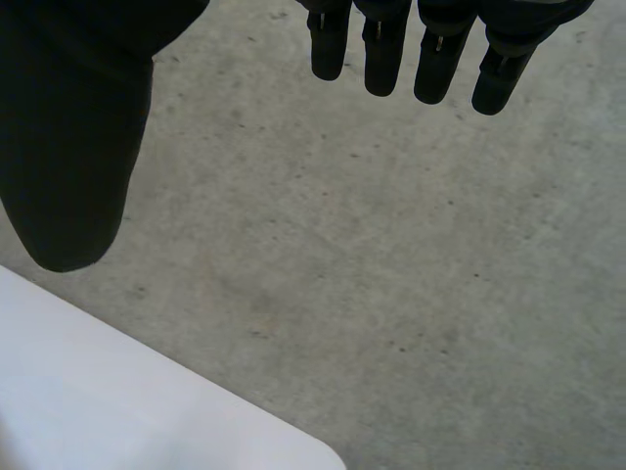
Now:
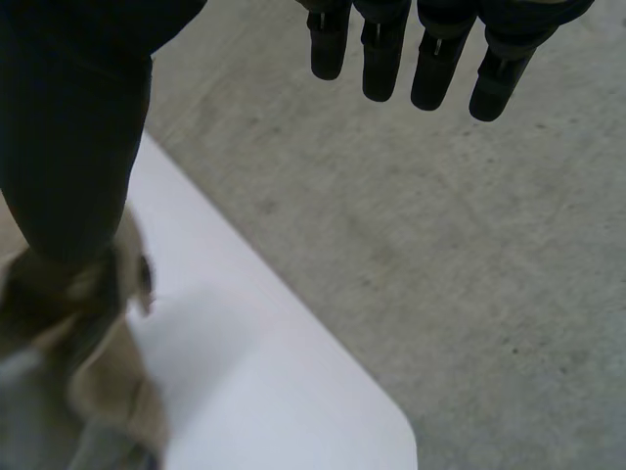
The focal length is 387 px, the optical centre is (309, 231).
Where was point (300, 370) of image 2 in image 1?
[207, 444]
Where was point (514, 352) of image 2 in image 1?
[402, 350]
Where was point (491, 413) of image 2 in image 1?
[403, 413]
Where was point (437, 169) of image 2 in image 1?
[284, 213]
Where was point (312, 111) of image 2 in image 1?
[156, 191]
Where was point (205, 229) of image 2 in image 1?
[74, 335]
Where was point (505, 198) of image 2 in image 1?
[347, 221]
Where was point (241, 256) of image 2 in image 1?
[121, 350]
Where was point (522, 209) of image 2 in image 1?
[364, 226]
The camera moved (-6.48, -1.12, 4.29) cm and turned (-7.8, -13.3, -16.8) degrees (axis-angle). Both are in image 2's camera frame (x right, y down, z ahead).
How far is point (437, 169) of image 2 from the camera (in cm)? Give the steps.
In image 1: (284, 213)
Lens distortion: small
Without the rotation = (284, 213) rotated by (7.8, 13.3, 16.8) degrees = (388, 166)
Shift in x = 388 - 437 = -49 px
Pixels from centre = 388 - 309 = 79 px
Depth = (focal length * move right - pixels from centre * move ahead) / shift = (387 * (-6.48) - 79 * 4.29) / (-49) = (-2507.76 - 338.91) / (-49) = -2846.67 / (-49) = 58.1 cm
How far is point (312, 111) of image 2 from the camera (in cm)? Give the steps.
In image 1: (156, 191)
Lens distortion: small
Without the rotation = (156, 191) rotated by (7.8, 13.3, 16.8) degrees = (273, 112)
Shift in x = 273 - 312 = -39 px
Pixels from centre = 273 - 309 = -36 px
Depth = (focal length * move right - pixels from centre * move ahead) / shift = (387 * (-6.48) - (-36) * 4.29) / (-39) = (-2507.76 - (-154.44)) / (-39) = -2353.32 / (-39) = 60.3 cm
